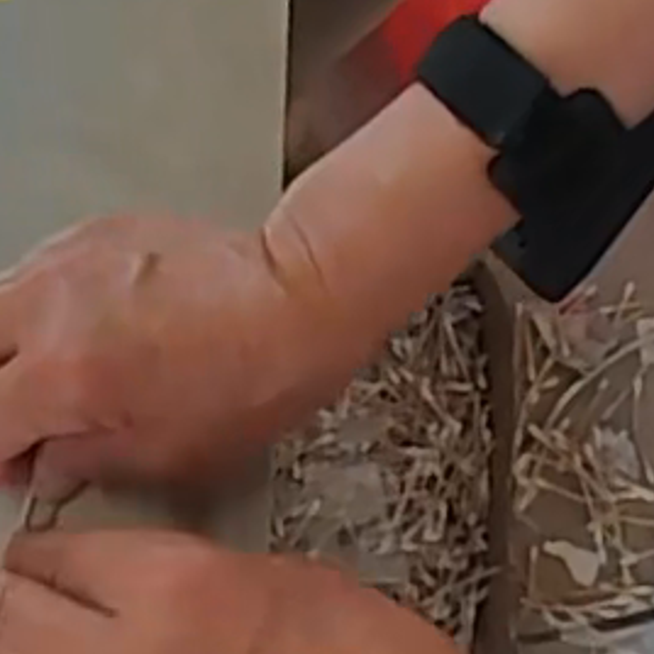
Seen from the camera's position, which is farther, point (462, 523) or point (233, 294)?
point (462, 523)

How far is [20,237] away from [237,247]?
10.3 cm

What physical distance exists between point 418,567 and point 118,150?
45.0 centimetres

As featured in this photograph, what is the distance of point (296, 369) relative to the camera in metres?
0.377

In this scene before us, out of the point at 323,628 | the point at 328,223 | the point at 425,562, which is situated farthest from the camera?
the point at 425,562

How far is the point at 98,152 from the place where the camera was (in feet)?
1.558

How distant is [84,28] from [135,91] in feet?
0.101

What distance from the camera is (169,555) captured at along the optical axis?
1.164 ft

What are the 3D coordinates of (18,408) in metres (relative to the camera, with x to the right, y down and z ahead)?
(-0.085, 0.023, 0.383)

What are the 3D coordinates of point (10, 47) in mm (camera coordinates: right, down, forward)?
(-111, -98, 483)

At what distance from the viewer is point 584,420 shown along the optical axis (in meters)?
0.941

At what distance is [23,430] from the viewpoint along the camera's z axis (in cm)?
38.5

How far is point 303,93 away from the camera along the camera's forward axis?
876 millimetres

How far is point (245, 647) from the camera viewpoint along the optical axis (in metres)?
0.342

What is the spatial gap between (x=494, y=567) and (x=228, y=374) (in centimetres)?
53.7

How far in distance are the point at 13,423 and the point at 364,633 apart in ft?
0.374

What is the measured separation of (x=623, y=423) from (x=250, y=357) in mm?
612

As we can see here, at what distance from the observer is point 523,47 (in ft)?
1.179

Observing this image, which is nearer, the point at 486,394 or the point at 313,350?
the point at 313,350

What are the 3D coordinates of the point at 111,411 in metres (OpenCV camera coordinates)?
(-0.058, 0.023, 0.374)

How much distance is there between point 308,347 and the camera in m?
0.376

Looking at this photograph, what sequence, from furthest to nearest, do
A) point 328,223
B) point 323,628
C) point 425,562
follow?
point 425,562 → point 328,223 → point 323,628

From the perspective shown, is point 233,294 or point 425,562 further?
point 425,562
